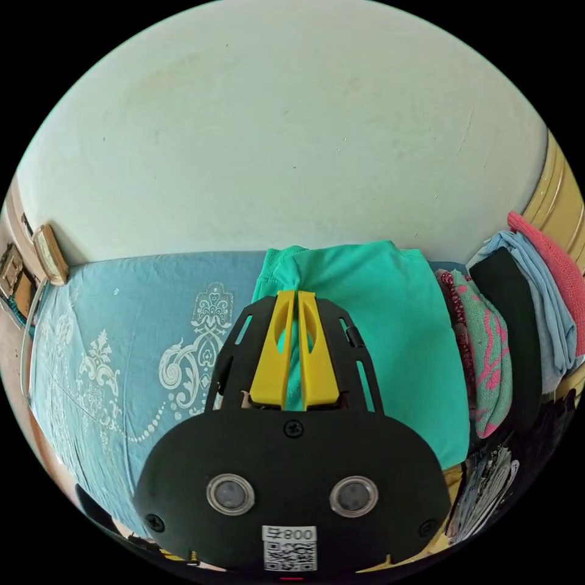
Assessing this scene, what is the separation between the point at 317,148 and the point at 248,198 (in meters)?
0.24

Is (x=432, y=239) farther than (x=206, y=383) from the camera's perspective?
Yes

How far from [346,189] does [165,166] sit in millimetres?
527

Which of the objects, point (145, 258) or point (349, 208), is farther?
point (145, 258)

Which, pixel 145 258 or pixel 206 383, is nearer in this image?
pixel 206 383

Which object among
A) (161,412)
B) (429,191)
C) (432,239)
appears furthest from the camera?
(432,239)

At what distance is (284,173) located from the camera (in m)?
0.38

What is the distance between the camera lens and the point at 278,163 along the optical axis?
35.5 centimetres

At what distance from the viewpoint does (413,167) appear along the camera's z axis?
325mm

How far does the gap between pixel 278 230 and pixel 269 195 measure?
12.8 cm

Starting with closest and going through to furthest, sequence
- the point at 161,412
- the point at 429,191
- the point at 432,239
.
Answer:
the point at 161,412 < the point at 429,191 < the point at 432,239

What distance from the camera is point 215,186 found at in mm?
394

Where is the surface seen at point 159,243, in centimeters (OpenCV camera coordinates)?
(-54.1, -21.2, 53.0)

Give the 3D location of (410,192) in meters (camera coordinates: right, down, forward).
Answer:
(0.352, -0.317, 0.391)

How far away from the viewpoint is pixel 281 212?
1.578 feet

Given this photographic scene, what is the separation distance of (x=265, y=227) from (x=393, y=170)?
0.43 meters

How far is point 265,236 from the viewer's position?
1.830 feet

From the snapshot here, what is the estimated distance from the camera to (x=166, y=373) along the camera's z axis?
359mm

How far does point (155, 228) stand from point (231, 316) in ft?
1.50

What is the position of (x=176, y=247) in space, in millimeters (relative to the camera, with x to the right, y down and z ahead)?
(-466, -194, 556)

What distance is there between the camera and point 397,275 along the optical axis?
27.3cm

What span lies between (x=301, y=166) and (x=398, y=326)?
1.405ft

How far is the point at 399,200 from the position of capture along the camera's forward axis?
0.42m
